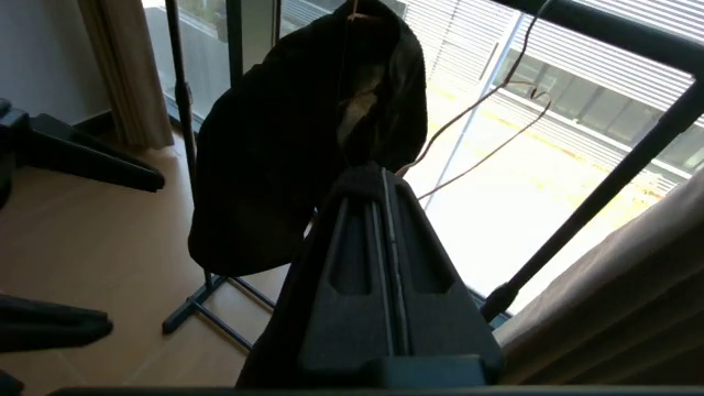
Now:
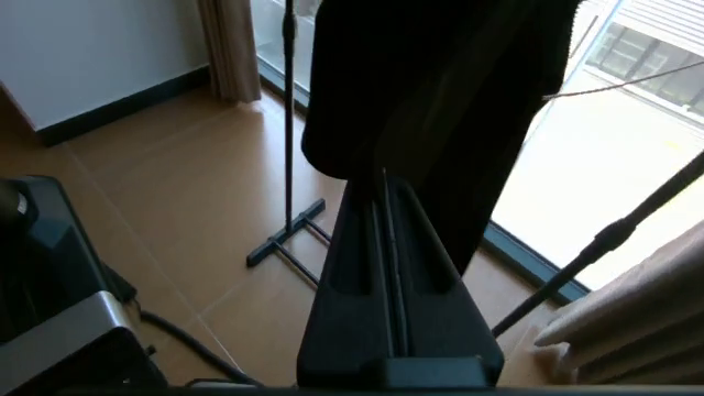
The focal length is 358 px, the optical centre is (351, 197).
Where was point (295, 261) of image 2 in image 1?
[219, 322]
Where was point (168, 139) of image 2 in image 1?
[66, 195]
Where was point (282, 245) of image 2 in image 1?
[202, 305]
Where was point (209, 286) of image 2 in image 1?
[119, 363]
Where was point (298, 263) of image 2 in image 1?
[223, 324]
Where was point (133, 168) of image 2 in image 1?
[21, 233]
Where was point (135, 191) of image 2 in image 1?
[24, 261]
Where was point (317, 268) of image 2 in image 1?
[246, 328]
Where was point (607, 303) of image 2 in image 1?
[518, 333]
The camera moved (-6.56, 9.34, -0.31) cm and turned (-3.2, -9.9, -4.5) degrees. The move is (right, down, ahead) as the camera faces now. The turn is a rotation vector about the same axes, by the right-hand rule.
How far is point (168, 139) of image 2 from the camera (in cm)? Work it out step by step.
In image 1: (66, 195)
Lens distortion: small
With the camera's turn undone = (66, 195) rotated by (3.2, 9.9, 4.5) degrees = (156, 159)
Parallax in y = 159 − 139 = 20 px
Pixels from centre = 159 − 197 = -38 px
Depth = (focal length × move down − pixels from centre × move ahead) / parallax = (358 × 9.34 − (-38) × (-0.31)) / 20 = (3343.72 − 11.78) / 20 = 3331.94 / 20 = 166.6 cm
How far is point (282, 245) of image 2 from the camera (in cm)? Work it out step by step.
In image 1: (202, 305)
Lens distortion: small
With the camera's turn undone = (202, 305) rotated by (3.2, 9.9, 4.5) degrees = (265, 269)
Parallax in y = 269 − 245 = 24 px
Pixels from centre = 269 − 197 = 72 px
Depth = (focal length × move down − pixels from centre × move ahead) / parallax = (358 × 9.34 − 72 × (-0.31)) / 24 = (3343.72 − (-22.32)) / 24 = 3366.04 / 24 = 140.3 cm
